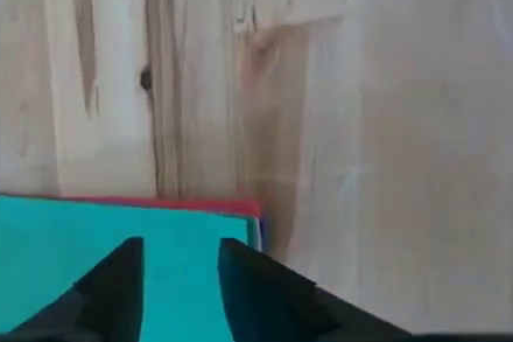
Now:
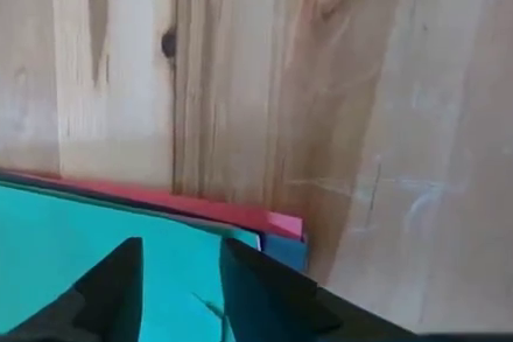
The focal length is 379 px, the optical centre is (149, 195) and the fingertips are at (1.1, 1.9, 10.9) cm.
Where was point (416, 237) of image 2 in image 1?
[347, 210]
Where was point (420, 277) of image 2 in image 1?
[354, 241]
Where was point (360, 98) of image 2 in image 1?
[293, 110]
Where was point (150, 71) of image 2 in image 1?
[133, 100]
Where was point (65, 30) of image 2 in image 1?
[61, 74]
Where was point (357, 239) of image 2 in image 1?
[305, 216]
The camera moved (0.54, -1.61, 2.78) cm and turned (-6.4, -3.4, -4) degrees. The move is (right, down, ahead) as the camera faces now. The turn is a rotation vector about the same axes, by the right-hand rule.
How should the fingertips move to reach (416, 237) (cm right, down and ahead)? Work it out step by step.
In image 1: (347, 210)
Lens distortion: small
Corrected for the turn = (347, 210) rotated by (6.4, 3.4, 4) degrees = (376, 182)
Shift in y = 182 - 237 = -55 px
Pixels from centre = 182 - 195 = -13 px
Depth = (focal length * move down - pixels from centre * move ahead) / shift = (379 * (-1.61) - (-13) * 2.78) / (-55) = (-610.19 - (-36.14)) / (-55) = -574.05 / (-55) = 10.4 cm
Right of the camera = (x - centre x) * depth / focal length = (416 - 149) * 10.4 / 379 = 7.3 cm
Down from the camera = (y - centre y) * depth / focal length = (237 - 195) * 10.4 / 379 = 1.2 cm
Offset = (right, down, depth) - fingertips = (7.3, 1.2, 10.4) - (1.1, 1.9, 10.9) = (6.2, -0.7, -0.5) cm
Would closing now pinch that exact spot? no
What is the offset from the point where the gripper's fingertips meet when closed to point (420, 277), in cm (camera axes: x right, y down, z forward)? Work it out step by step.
In image 1: (354, 241)
Lens distortion: small
Corrected for the turn = (354, 241) rotated by (6.4, 3.4, 4) degrees = (380, 215)
Shift in y = 215 - 277 = -62 px
Pixels from centre = 215 - 195 = 20 px
Depth = (focal length * move down - pixels from centre * move ahead) / shift = (379 * (-1.61) - 20 * 2.78) / (-62) = (-610.19 - 55.6) / (-62) = -665.79 / (-62) = 10.7 cm
Right of the camera = (x - centre x) * depth / focal length = (420 - 149) * 10.7 / 379 = 7.7 cm
Down from the camera = (y - centre y) * depth / focal length = (277 - 195) * 10.7 / 379 = 2.3 cm
Offset = (right, down, depth) - fingertips = (7.7, 2.3, 10.7) - (1.1, 1.9, 10.9) = (6.6, 0.4, -0.2) cm
Would closing now pinch that exact spot? no
